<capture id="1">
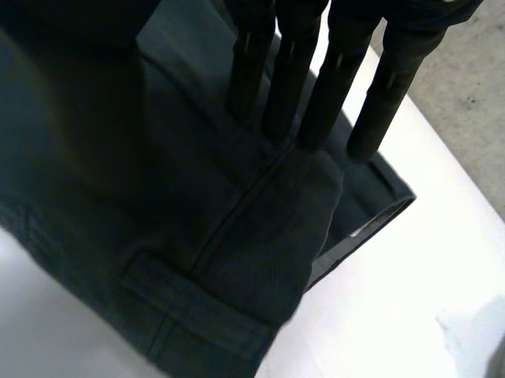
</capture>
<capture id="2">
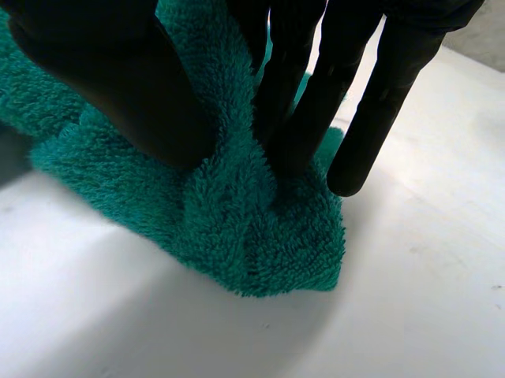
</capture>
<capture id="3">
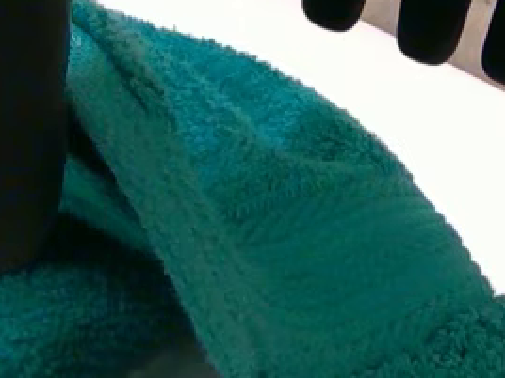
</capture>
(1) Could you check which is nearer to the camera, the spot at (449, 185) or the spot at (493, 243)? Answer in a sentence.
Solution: Of the spot at (449, 185) and the spot at (493, 243), the lower depth value goes to the spot at (493, 243).
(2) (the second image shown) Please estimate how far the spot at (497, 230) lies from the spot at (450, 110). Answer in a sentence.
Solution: The real-world distance between the spot at (497, 230) and the spot at (450, 110) is approximately 0.184 meters.
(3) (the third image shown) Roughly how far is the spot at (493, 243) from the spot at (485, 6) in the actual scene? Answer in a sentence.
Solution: A straight line from the spot at (493, 243) to the spot at (485, 6) would be 0.337 meters long.
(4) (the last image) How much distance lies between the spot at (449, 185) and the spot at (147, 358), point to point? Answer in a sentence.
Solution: The direct distance between the spot at (449, 185) and the spot at (147, 358) works out to 0.221 meters.
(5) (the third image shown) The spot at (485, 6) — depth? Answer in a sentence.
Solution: The spot at (485, 6) is at a depth of 0.567 meters.
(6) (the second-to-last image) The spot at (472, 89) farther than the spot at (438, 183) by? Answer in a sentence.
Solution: Relative to the camera, the spot at (472, 89) is deeper than the spot at (438, 183) by 0.200 meters.
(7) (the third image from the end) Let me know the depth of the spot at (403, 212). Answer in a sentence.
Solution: The spot at (403, 212) sits 0.360 meters from the camera.
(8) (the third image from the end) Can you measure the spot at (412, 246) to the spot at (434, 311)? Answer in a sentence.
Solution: distance from the spot at (412, 246) to the spot at (434, 311) is roughly 0.067 meters
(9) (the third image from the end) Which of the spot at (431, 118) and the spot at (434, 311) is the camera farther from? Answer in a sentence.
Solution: Of the pair the spot at (431, 118) and the spot at (434, 311), the one farther out is the spot at (431, 118).
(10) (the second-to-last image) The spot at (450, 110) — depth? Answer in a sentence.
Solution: The distance between the lens and the spot at (450, 110) is 0.331 meters.
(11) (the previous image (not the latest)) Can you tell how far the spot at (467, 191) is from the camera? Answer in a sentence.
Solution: The z-distance from the camera to the spot at (467, 191) is 0.219 meters.
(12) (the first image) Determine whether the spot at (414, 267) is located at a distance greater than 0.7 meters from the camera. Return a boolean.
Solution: False
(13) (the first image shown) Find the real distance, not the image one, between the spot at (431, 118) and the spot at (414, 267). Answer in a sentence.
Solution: The distance separating the spot at (431, 118) and the spot at (414, 267) is roughly 0.408 meters.
